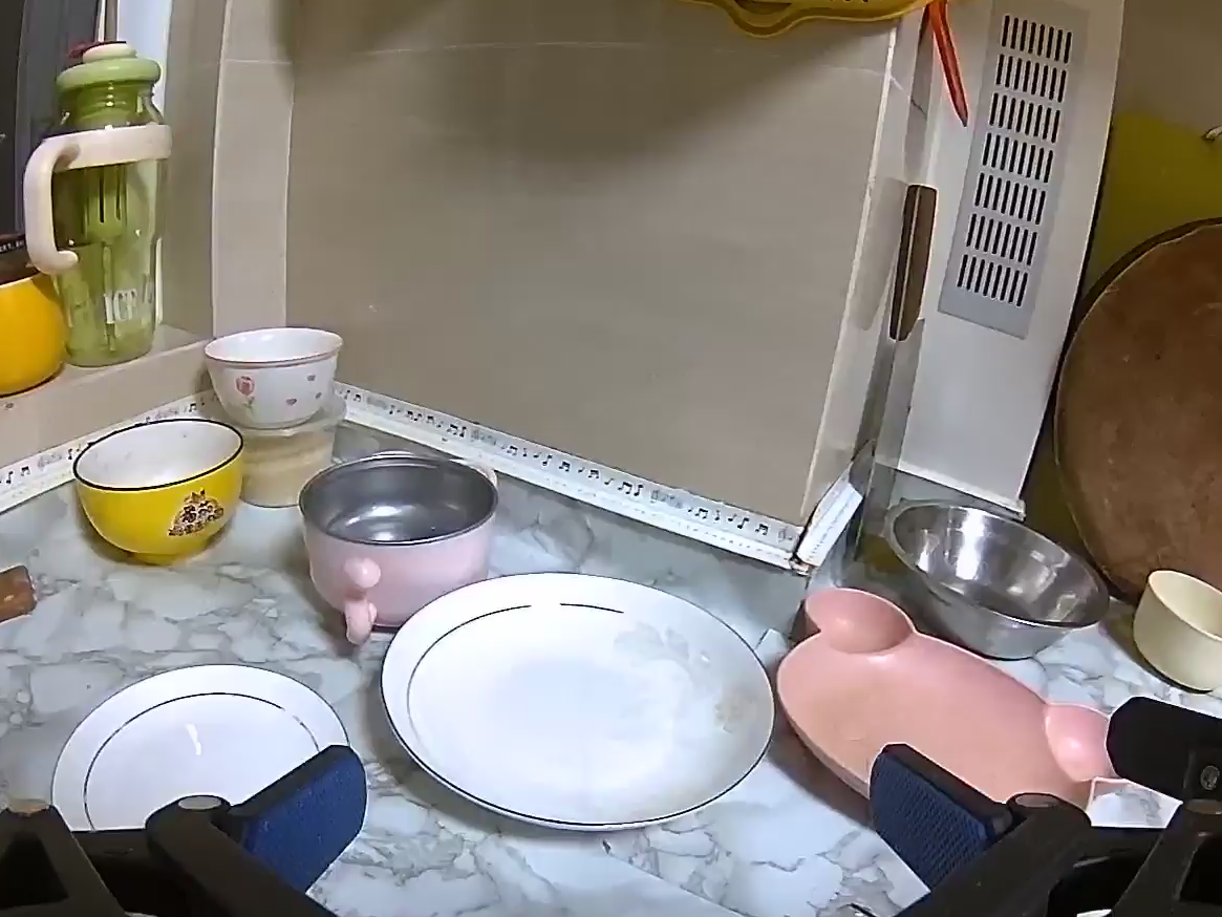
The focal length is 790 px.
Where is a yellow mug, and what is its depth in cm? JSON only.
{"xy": [0, 335], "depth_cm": 40.2}
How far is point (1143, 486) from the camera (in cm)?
56.3
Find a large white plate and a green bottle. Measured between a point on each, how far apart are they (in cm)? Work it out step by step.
Large white plate: at (577, 698), depth: about 43.2 cm
Green bottle: at (103, 212), depth: about 44.8 cm
Gap across the image: about 49.2 cm
Depth gap = 44.8 - 43.2 = 1.6 cm
Distance = sqrt(gap across the image^2 + depth gap^2) = sqrt(49.2^2 + 1.6^2) = 49.2 cm
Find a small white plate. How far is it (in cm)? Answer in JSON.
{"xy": [199, 741], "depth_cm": 35.5}
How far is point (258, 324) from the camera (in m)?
0.611
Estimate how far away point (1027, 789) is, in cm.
39.0
